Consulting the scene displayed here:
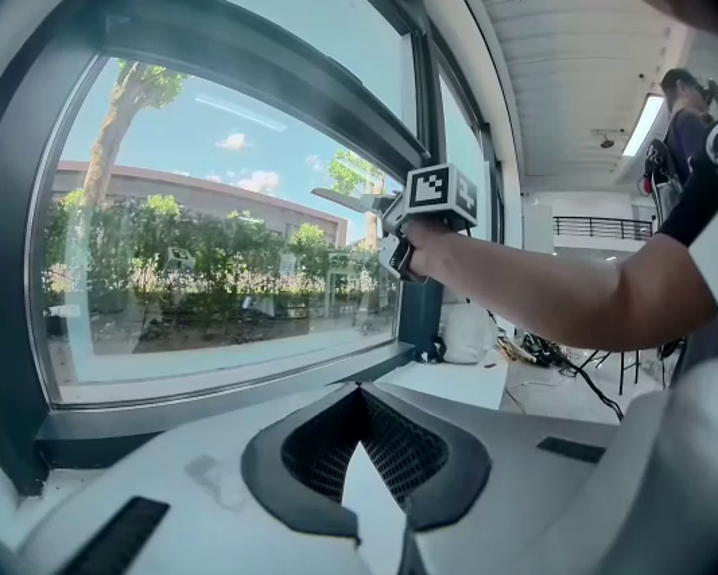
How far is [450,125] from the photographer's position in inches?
39.27

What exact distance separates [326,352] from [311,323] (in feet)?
0.28

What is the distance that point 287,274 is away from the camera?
1.384ft

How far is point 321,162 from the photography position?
0.44 m

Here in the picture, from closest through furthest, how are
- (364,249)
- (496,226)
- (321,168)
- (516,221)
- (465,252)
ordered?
(465,252)
(321,168)
(364,249)
(496,226)
(516,221)

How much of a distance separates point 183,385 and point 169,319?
0.11 metres

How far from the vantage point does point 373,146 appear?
1.560 feet

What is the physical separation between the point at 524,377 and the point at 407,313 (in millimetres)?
1433

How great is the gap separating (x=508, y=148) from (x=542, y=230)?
49.81 inches

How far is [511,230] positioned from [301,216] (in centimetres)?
318.5

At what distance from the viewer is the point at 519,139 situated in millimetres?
2049

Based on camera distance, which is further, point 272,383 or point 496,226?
point 496,226

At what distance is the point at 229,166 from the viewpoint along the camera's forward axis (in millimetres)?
301

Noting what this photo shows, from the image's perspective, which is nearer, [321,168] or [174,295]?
[174,295]

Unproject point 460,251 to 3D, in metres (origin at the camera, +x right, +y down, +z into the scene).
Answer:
(0.120, -0.043, 0.226)

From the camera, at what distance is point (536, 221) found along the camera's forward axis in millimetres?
2244

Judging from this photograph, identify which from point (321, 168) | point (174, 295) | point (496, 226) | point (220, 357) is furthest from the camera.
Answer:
point (496, 226)

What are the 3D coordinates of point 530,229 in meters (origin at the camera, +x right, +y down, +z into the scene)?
(2.412, -0.806, 2.321)

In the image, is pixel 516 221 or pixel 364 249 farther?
pixel 516 221

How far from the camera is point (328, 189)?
0.47m

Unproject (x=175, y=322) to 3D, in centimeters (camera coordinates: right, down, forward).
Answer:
(-31.0, 6.1, 27.2)

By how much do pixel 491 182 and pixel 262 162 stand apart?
2.46m

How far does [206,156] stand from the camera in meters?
0.27
